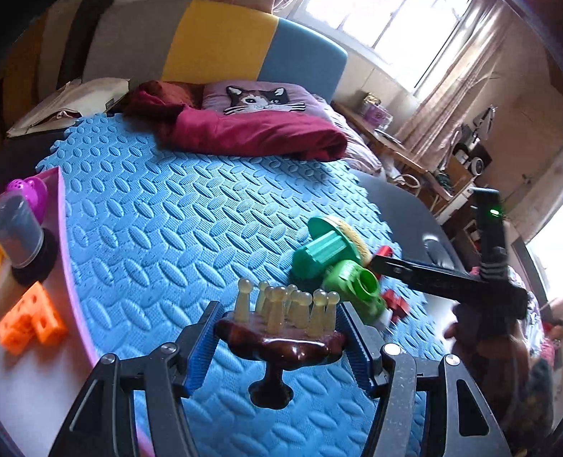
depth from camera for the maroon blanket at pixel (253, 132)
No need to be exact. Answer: 309 millimetres
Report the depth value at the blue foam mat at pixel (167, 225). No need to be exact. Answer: 184 millimetres
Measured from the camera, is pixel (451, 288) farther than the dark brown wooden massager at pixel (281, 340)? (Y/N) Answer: Y
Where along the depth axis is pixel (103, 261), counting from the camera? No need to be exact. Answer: 134 millimetres
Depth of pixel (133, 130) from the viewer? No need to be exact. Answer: 257 millimetres
